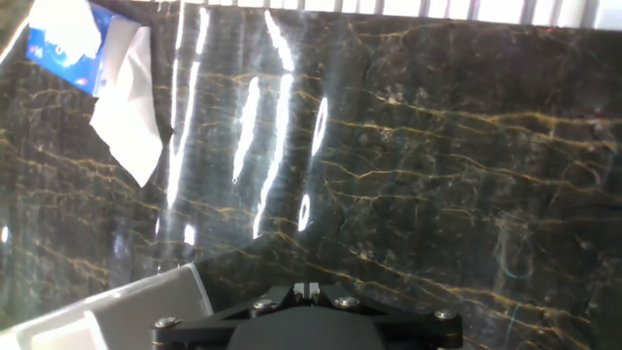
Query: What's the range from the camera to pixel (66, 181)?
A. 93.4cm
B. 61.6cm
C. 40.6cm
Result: B.
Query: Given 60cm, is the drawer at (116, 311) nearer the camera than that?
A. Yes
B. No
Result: A.
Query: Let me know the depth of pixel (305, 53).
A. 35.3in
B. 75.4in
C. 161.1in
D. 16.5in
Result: D.
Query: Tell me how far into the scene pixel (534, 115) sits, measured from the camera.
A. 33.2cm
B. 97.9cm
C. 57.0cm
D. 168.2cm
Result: A.
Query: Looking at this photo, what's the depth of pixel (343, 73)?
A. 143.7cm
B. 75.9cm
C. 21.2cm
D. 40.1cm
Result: D.
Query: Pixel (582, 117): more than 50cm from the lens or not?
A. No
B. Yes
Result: A.
